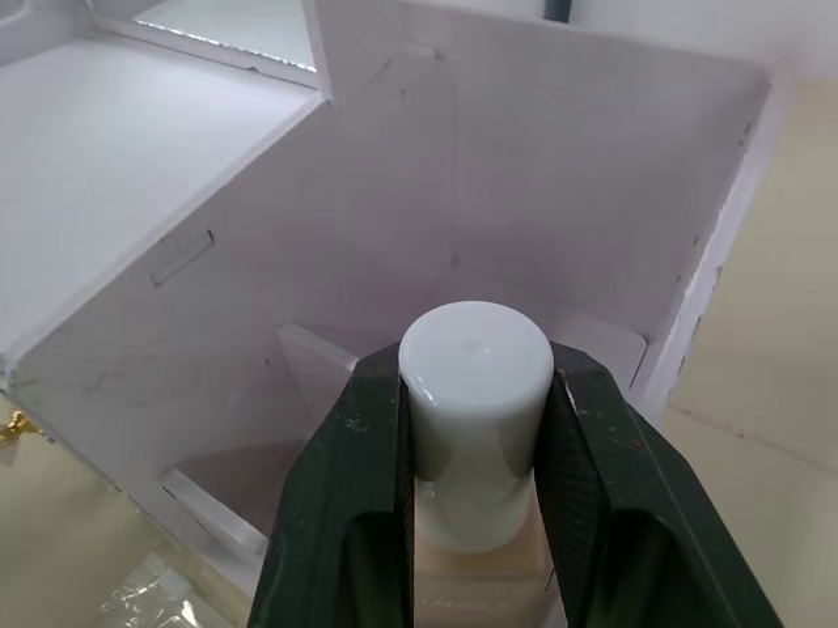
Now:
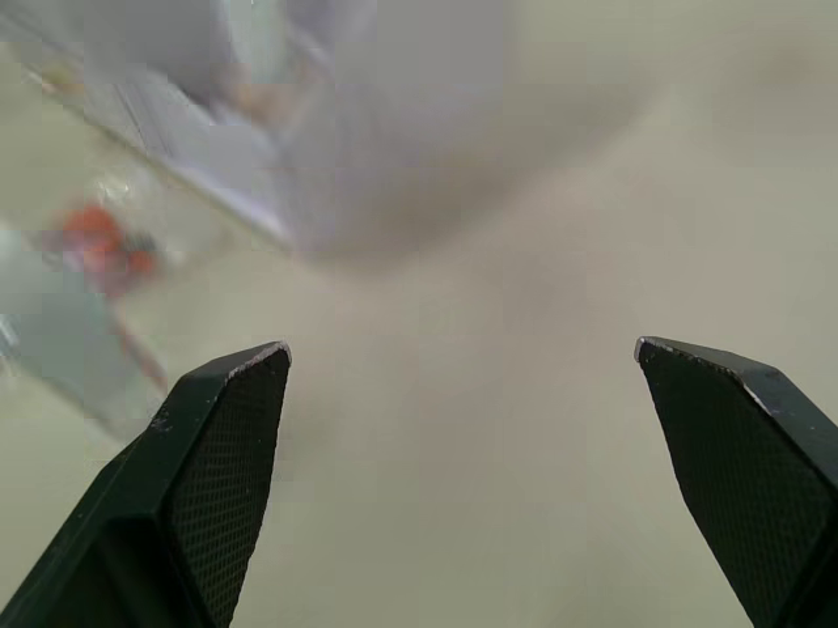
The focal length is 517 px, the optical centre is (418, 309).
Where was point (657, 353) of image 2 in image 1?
on the gripper
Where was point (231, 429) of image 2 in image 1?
on the gripper
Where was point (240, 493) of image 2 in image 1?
on the gripper
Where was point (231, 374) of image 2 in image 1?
on the gripper
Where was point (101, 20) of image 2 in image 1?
[113, 432]
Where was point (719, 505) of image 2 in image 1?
on the gripper
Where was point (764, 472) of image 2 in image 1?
on the gripper
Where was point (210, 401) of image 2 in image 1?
on the gripper
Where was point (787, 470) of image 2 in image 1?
on the gripper
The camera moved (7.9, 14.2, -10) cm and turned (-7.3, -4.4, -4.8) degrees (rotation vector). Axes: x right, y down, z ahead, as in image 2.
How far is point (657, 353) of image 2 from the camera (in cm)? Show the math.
Match in image 1: it moves with the camera, so can't triangulate
Estimated depth ≈ 9.6 cm
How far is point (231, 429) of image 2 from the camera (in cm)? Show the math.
Match in image 1: it moves with the camera, so can't triangulate
Estimated depth ≈ 7.1 cm
